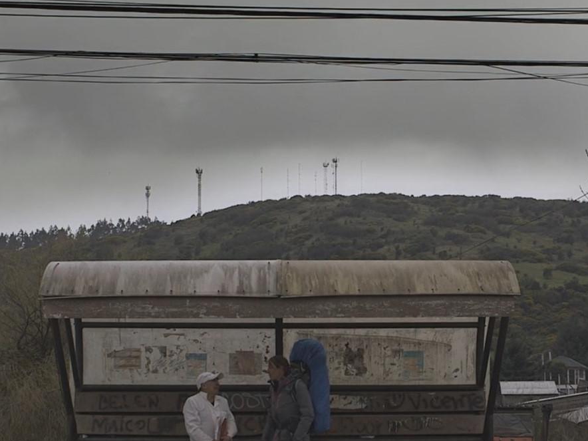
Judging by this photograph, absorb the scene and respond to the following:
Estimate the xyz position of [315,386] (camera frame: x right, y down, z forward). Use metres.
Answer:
(0.21, 1.64, 11.08)

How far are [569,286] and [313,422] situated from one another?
63.3 meters

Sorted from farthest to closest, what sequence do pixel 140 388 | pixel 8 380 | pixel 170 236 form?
pixel 170 236, pixel 8 380, pixel 140 388

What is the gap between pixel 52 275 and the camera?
11.3 meters

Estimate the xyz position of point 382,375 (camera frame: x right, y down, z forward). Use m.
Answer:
(0.99, 1.73, 12.48)

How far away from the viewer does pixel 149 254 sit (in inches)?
1772

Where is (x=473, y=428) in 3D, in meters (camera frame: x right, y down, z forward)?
(1.95, 2.26, 12.08)

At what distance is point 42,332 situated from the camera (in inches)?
1275

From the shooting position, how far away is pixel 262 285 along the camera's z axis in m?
11.2

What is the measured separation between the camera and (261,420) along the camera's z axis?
1214cm

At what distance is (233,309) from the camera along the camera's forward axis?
36.5 feet

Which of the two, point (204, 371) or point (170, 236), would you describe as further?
point (170, 236)

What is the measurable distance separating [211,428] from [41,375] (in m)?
20.8

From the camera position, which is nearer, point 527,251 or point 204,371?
point 204,371

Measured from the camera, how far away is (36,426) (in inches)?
1167

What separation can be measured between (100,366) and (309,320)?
7.84 feet

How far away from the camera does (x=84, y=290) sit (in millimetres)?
11165

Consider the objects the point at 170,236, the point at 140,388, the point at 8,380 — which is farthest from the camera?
the point at 170,236

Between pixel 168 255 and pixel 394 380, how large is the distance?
5257 cm

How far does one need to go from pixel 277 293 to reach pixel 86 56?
13.3 ft

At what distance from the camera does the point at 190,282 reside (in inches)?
441

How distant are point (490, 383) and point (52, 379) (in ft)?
67.6

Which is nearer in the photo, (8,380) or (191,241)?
(8,380)
